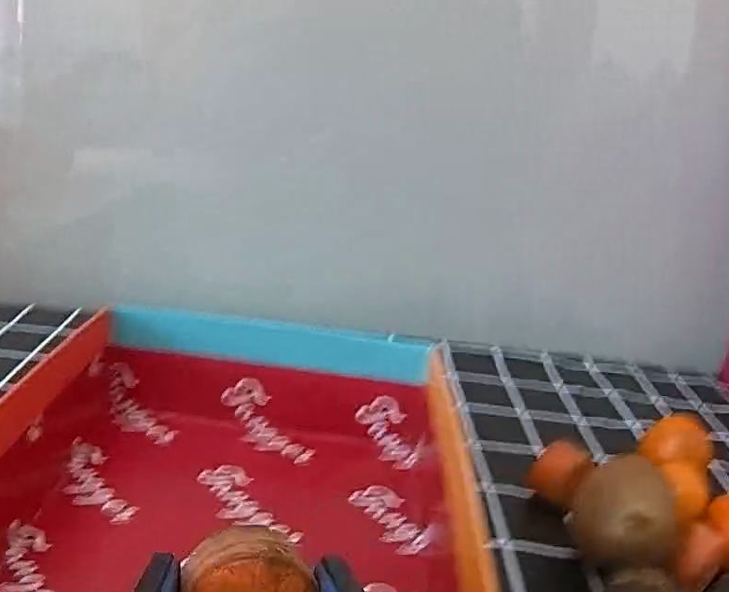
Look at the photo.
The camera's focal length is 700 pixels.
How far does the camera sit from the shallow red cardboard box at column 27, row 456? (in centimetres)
25
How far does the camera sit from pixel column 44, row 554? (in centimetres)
23
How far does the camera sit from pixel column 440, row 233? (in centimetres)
53
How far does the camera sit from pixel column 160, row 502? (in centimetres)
28
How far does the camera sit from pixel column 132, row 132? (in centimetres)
51
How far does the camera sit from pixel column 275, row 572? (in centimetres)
12
